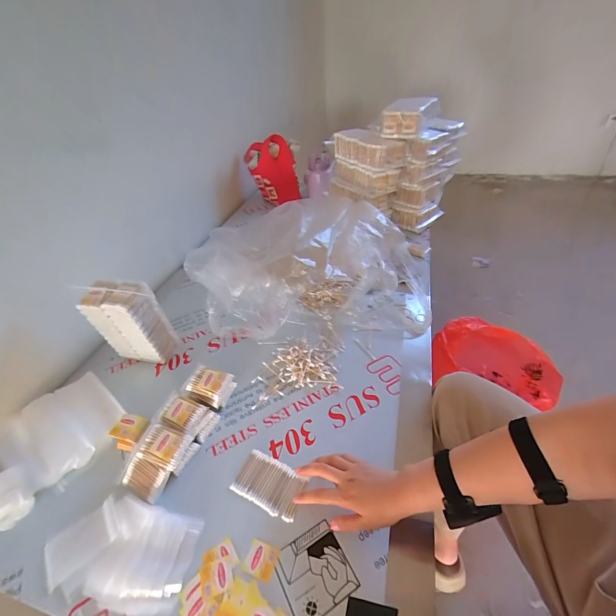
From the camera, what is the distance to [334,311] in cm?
81.1

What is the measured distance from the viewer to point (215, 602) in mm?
419

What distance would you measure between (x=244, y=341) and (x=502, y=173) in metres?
2.058

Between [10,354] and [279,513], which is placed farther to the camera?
[10,354]

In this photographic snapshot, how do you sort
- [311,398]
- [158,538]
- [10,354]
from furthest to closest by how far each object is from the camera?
[10,354] > [311,398] > [158,538]

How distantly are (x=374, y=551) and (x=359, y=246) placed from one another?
2.010 feet

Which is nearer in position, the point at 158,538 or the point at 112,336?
the point at 158,538

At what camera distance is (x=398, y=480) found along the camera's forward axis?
44.1 cm

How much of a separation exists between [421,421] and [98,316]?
2.116 feet

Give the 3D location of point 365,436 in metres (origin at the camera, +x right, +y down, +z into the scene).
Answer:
(0.104, 0.234, 0.581)

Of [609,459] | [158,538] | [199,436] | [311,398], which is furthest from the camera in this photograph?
[311,398]

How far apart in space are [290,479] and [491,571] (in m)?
0.625

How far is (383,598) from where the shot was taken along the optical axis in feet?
1.369

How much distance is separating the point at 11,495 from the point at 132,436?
0.176m

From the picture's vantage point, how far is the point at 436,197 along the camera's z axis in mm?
1123

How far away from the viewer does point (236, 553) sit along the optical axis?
0.457 metres

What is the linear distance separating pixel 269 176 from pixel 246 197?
0.140m

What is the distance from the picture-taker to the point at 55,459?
549 millimetres

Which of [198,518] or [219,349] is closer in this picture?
[198,518]

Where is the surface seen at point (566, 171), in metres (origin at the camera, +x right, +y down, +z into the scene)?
(1.660, -0.876, 2.050)

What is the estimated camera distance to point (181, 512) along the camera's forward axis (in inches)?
19.28

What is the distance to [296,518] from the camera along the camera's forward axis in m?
0.483

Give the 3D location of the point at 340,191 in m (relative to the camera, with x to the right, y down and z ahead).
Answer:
(0.109, -0.397, 1.093)
